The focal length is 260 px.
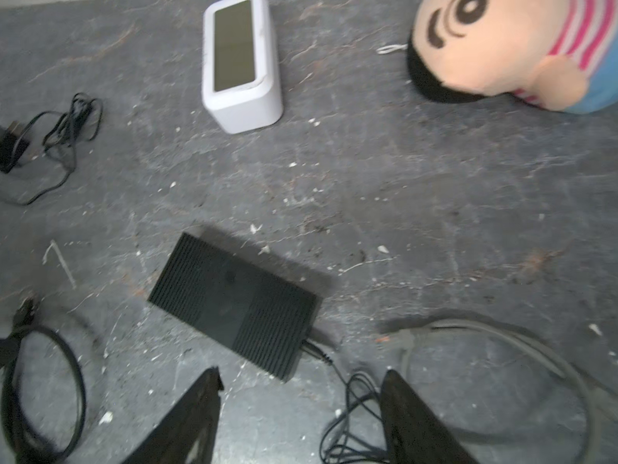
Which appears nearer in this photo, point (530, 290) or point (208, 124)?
point (530, 290)

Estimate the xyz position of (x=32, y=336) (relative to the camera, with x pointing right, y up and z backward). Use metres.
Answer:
(-0.288, -0.101, -0.261)

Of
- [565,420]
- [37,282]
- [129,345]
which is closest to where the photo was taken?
[565,420]

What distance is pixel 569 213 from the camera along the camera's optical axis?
0.736 ft

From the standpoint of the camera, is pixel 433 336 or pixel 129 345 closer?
pixel 433 336

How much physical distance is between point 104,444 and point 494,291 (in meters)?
0.355

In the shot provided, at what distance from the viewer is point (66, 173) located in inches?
12.46

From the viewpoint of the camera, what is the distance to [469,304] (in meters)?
0.215

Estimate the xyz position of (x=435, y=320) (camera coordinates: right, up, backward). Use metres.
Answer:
(0.103, -0.068, -0.215)

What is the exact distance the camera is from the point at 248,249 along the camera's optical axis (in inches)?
10.01

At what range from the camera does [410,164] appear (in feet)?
0.839

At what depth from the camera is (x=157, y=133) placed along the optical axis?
0.312m

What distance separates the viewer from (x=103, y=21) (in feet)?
1.290

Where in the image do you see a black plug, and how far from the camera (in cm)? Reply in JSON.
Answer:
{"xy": [26, 309], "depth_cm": 26.1}

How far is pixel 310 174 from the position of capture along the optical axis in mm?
268

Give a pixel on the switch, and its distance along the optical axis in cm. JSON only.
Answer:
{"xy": [234, 304], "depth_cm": 21.5}

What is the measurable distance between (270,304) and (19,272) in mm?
308

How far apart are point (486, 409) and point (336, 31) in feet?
1.259

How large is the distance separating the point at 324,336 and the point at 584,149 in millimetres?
277
